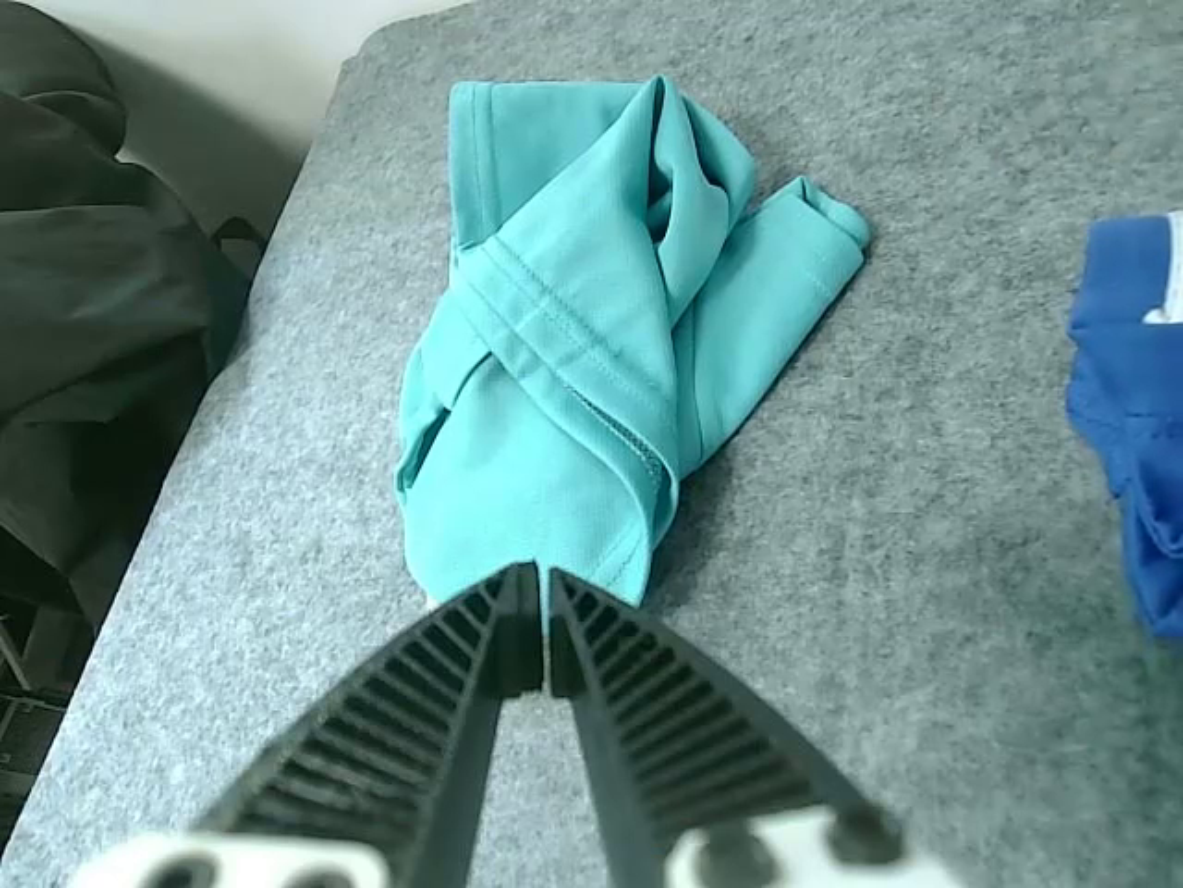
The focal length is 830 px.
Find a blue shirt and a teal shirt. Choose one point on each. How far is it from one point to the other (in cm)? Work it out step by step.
Blue shirt: pixel (1128, 426), depth ~ 17.8 cm
Teal shirt: pixel (610, 333), depth ~ 26.4 cm
Difference across the image ~ 11.2 cm
Depth difference = 26.4 - 17.8 = 8.6 cm
Distance = sqrt(difference across the image**2 + depth difference**2) = sqrt(11.2**2 + 8.6**2) = 14.1 cm
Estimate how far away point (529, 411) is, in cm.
26.9
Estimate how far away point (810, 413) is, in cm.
25.5
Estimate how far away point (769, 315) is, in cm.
26.4
